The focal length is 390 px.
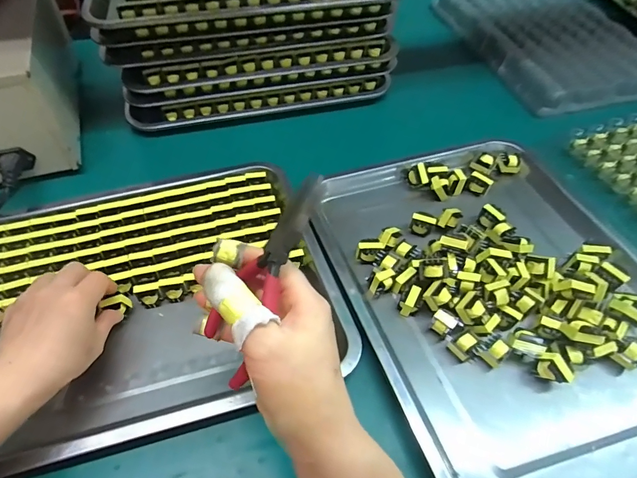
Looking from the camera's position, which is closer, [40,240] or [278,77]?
[40,240]

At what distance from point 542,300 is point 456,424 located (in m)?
0.139

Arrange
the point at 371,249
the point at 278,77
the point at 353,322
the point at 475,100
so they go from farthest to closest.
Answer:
the point at 475,100, the point at 278,77, the point at 371,249, the point at 353,322

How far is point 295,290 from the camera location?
0.724ft

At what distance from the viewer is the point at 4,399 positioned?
22.4 cm

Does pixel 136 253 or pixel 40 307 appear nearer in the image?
pixel 40 307

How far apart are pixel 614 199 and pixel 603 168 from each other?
0.042m

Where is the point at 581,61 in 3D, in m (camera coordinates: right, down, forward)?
(0.373, -0.251, 0.649)

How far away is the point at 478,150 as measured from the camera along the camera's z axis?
51.8 cm

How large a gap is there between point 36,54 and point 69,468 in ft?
1.391

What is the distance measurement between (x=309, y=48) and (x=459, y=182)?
0.872 ft

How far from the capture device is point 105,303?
0.325 metres

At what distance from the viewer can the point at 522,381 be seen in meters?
0.355

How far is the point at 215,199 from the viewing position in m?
0.434

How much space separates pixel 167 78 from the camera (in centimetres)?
51.0

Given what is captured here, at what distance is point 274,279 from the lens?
0.213 metres

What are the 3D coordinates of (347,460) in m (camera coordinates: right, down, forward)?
(0.014, 0.112, 0.187)

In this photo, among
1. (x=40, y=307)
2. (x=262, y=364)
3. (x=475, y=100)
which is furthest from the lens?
(x=475, y=100)

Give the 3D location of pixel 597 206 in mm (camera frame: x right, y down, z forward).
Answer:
(315, -33, 500)

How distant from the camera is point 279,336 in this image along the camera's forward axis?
7.45 inches

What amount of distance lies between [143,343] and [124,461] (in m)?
0.102

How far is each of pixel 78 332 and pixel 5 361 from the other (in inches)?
1.95

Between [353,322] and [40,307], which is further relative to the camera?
[353,322]
